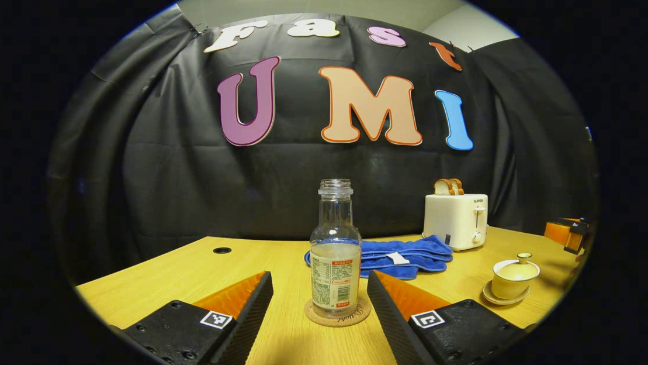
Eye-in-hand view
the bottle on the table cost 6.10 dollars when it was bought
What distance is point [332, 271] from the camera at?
Somewhere near 16.6 cm.
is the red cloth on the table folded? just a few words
it's folded, but blue, not red
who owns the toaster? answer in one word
unknown
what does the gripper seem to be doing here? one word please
grasping
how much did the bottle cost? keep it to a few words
6.10 dollars
